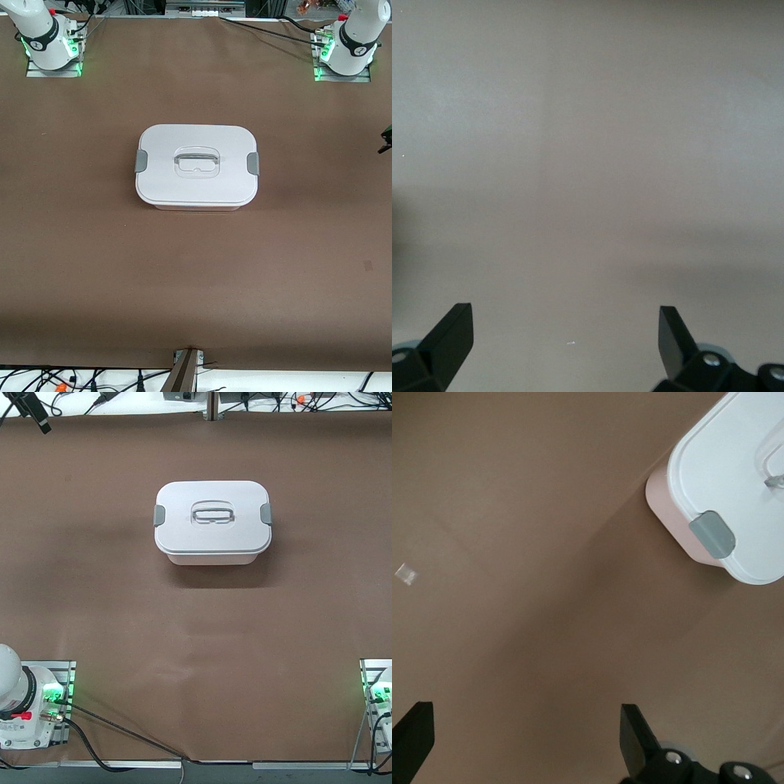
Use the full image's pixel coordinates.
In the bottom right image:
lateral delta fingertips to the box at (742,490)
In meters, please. 0.253 to the right
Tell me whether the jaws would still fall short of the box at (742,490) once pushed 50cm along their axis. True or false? false
